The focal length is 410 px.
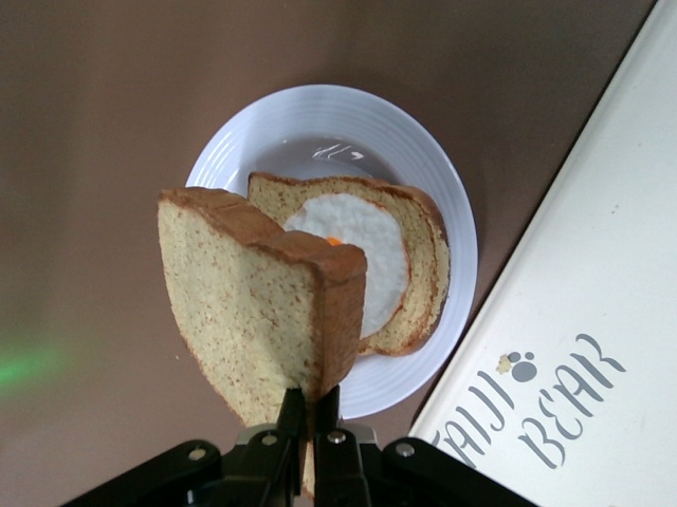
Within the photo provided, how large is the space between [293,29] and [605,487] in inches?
14.00

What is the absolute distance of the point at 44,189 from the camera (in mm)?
419

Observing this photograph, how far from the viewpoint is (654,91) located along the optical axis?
215 mm

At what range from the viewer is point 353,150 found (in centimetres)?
26.2

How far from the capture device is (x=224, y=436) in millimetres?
349

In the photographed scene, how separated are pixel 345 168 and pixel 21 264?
1.306 feet

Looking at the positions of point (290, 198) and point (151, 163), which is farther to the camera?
point (151, 163)

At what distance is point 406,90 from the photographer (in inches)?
10.39

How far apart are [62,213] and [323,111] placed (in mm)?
312

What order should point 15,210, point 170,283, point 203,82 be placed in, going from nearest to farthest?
point 170,283 < point 203,82 < point 15,210

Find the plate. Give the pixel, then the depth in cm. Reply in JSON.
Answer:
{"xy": [427, 190], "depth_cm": 23.8}

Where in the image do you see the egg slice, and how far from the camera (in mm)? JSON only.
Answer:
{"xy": [380, 259], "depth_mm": 232}

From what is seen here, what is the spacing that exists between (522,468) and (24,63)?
0.570m

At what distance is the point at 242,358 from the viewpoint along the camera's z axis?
0.168 metres

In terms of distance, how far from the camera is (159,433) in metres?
0.381

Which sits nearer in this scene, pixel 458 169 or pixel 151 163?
pixel 458 169

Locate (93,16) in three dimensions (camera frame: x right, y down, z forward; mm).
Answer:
(-225, -218, 369)

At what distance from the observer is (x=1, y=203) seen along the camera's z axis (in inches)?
17.75

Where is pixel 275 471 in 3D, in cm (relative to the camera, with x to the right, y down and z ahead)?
(-1.6, 5.3, 10.0)
